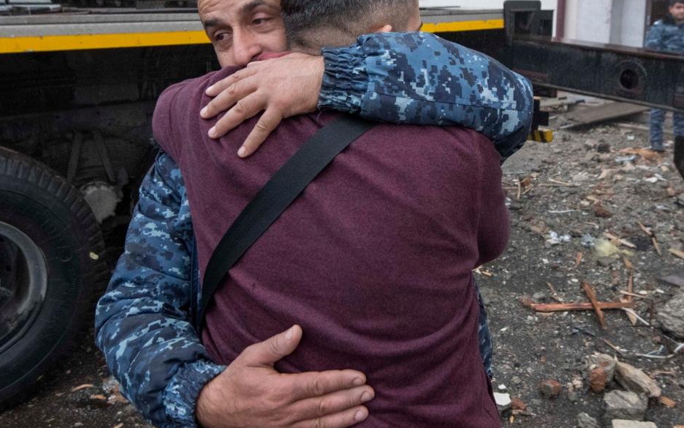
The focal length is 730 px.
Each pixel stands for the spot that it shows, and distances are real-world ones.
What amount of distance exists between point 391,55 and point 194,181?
15.1 inches

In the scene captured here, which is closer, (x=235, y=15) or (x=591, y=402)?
(x=235, y=15)

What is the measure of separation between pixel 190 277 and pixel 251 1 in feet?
2.12

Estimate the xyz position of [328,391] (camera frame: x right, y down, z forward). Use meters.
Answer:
(-0.02, 0.27, 1.13)

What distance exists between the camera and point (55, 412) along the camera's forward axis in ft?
11.0

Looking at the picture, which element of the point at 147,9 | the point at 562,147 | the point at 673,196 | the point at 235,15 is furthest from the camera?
the point at 562,147

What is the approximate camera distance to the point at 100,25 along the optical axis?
317cm

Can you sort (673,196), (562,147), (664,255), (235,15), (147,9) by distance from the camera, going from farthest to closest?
(562,147), (673,196), (664,255), (147,9), (235,15)

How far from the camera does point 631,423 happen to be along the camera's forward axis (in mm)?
3079

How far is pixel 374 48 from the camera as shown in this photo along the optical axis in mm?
1164

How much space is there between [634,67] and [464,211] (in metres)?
3.51

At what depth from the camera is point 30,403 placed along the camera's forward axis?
3.41 meters

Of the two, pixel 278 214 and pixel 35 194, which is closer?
pixel 278 214

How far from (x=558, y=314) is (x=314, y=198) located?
11.2 ft

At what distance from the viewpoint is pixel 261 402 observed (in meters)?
1.13

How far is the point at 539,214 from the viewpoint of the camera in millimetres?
5950

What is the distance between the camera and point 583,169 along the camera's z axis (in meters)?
7.38

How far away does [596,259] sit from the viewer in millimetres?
5007

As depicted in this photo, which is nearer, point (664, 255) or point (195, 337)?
point (195, 337)

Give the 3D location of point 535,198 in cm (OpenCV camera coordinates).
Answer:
(169, -14, 638)

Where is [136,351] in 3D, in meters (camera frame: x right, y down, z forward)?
(-0.35, 0.23, 1.26)

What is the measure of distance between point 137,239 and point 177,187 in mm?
126

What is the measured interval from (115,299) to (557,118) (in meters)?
9.23
